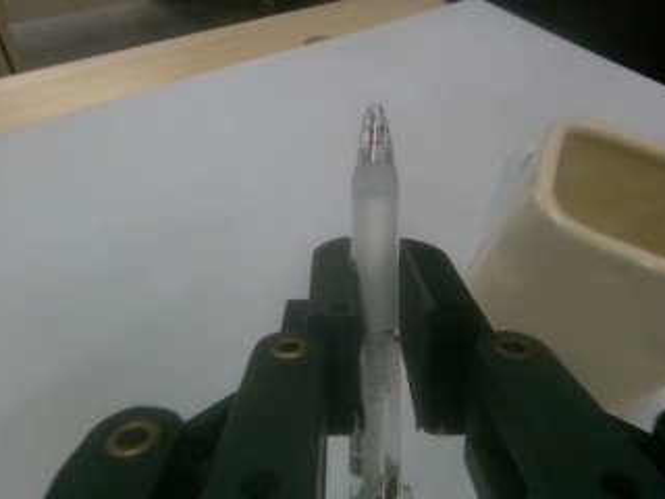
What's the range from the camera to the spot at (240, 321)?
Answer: 22.2 centimetres
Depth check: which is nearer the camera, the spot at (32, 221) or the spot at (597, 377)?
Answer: The spot at (597, 377)
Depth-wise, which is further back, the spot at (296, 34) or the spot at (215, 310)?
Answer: The spot at (296, 34)
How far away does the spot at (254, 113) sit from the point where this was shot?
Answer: 34.0 centimetres
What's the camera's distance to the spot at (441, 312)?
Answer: 7.4 centimetres
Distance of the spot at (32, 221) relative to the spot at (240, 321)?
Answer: 13.0 centimetres
